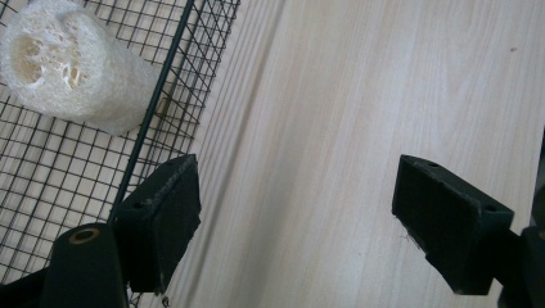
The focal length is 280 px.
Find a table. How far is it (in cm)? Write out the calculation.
Location: (359, 96)
Edges: (197, 153), (537, 153)
Span in the image = 537 - 197 = 340 px
Real span ≈ 25.5 cm
Distance = focal length · real span / span in the image = 280 · 25.5 / 340 = 21.0 cm
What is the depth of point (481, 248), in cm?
6.5
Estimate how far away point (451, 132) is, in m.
0.210
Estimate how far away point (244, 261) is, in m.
0.204
